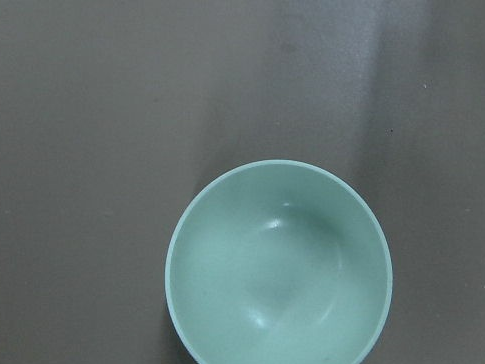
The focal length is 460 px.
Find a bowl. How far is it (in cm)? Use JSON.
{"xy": [278, 275], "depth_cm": 32.4}
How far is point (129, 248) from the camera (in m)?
0.34
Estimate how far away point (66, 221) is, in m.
0.35
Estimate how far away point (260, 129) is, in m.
0.36
